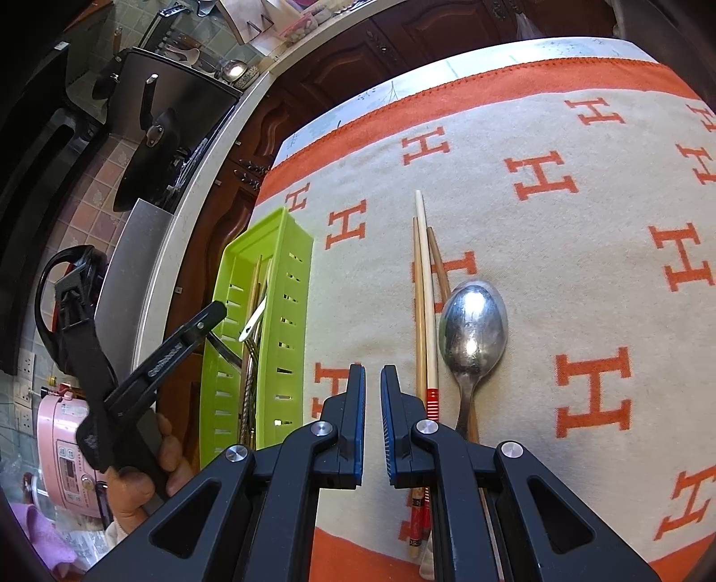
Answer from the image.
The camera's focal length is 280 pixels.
Question: Need the farther of point (507, 259) and point (411, 169) from the camera.
Answer: Point (411, 169)

Question: Need the farther of point (164, 299) and point (321, 343) from the camera.
Answer: Point (164, 299)

Question: Need the farther of point (346, 463) and point (553, 216) from the camera.
Answer: Point (553, 216)

